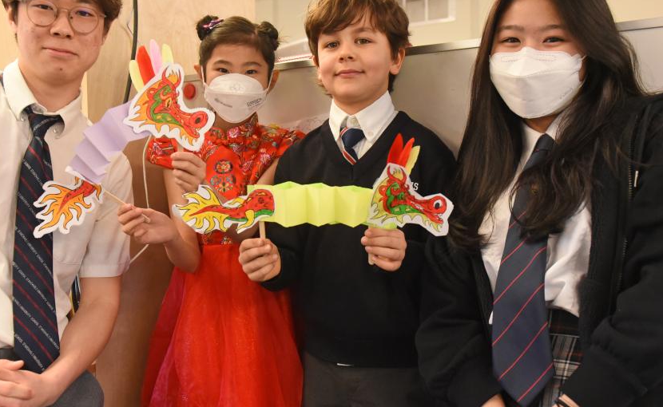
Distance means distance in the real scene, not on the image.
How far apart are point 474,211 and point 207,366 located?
0.77 m

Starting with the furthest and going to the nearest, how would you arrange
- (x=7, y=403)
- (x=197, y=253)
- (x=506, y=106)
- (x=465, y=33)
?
(x=465, y=33)
(x=197, y=253)
(x=506, y=106)
(x=7, y=403)

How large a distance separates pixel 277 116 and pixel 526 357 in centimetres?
107

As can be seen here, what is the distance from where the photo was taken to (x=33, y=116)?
1.38 m

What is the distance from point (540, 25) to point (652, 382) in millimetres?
683

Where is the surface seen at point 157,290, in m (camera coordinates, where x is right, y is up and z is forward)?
(-0.52, -0.26, 1.96)

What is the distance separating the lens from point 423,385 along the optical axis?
152cm

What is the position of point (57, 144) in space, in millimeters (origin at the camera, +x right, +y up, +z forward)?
(-602, 128, 1435)

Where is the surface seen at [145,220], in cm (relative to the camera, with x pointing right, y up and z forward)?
(-41, -4, 146)

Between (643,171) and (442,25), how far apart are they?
4.52 m

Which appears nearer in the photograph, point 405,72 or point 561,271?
point 561,271

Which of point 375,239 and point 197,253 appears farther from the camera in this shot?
point 197,253

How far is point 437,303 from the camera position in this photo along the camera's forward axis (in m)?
1.35

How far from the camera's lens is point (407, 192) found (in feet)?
4.34

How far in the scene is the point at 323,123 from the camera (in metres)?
1.71

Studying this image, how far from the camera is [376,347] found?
4.93ft

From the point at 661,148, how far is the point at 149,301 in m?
1.41

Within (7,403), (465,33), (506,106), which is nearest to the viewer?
(7,403)

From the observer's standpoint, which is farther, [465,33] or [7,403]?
[465,33]

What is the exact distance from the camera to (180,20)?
2102 mm

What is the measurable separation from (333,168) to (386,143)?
136mm

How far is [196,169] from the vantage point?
151 cm

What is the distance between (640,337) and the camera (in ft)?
3.44
